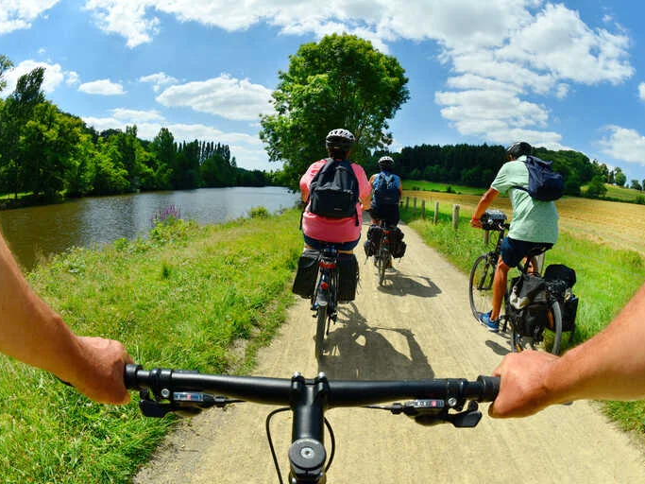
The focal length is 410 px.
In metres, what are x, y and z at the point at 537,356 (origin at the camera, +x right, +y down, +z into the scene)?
(0.62, 0.33, 1.18)

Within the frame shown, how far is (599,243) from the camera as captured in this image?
16924 millimetres

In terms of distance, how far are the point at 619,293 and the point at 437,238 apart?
20.8 ft

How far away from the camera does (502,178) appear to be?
479cm

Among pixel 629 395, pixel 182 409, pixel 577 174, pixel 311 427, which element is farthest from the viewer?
pixel 577 174

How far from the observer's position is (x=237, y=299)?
5.86m

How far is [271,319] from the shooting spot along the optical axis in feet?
18.6

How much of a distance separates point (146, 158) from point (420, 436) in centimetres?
8372

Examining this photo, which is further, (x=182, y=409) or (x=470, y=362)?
(x=470, y=362)

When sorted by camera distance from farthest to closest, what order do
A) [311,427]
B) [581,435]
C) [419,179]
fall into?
[419,179], [581,435], [311,427]

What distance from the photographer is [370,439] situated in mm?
3338

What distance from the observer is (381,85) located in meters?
30.2

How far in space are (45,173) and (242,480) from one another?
48.4m

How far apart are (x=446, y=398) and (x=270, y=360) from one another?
3616 mm

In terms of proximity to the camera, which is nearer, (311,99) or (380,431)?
(380,431)

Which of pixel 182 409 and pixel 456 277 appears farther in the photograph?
pixel 456 277

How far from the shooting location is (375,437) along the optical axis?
3360mm

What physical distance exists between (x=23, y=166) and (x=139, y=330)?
4536cm

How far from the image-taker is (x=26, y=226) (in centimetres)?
2671

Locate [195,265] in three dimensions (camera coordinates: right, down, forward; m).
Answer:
(-2.52, 0.46, 8.16)

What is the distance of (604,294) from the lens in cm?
680

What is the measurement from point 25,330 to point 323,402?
74 centimetres

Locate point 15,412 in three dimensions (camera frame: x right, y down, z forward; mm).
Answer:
(-2391, 1328, 3208)
